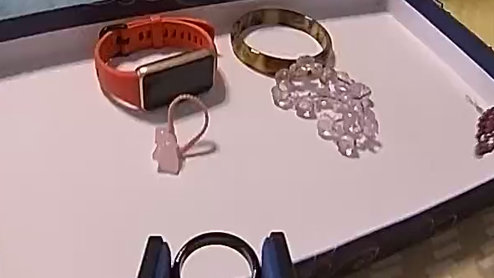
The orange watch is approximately 2.4 in in width.
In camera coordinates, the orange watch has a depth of 9.9 in.
